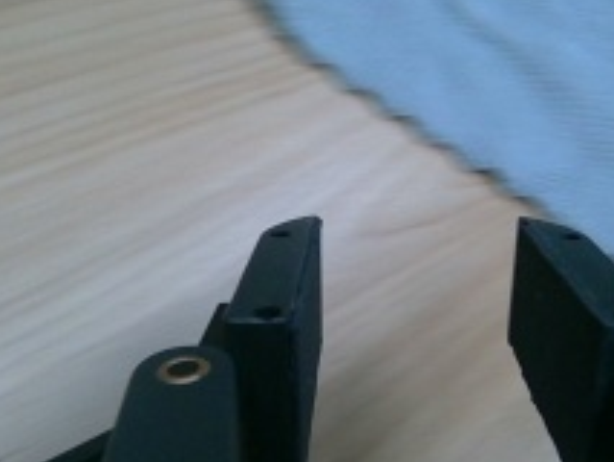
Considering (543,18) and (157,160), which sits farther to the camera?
(543,18)

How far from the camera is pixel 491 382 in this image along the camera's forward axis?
0.137m

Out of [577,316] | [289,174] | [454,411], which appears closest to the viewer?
[577,316]

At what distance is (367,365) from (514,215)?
6.2 centimetres

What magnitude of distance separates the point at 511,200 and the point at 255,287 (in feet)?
0.349

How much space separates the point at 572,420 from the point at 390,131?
0.108 metres

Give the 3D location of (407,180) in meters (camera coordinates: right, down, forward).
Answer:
(0.027, -0.013, 0.163)

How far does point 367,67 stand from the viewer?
0.579ft

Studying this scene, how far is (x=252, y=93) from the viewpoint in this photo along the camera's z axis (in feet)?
0.550

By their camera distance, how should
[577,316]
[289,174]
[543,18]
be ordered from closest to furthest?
[577,316]
[289,174]
[543,18]

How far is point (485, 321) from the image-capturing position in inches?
5.72

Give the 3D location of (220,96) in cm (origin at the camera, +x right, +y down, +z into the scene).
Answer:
(-2.2, -3.5, 16.5)

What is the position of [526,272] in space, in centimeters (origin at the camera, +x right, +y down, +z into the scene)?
(3.3, 0.6, 9.2)

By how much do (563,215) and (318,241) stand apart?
0.299 feet

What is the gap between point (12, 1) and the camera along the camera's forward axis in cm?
16.7

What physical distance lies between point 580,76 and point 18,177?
0.166 metres

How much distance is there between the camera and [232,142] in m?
0.158

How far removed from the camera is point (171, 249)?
13.9cm

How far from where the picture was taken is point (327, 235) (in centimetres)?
14.9

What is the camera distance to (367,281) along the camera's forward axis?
5.70 inches

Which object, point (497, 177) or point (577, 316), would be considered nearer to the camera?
point (577, 316)

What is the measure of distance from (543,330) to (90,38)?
136 mm

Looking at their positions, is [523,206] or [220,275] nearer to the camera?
[220,275]
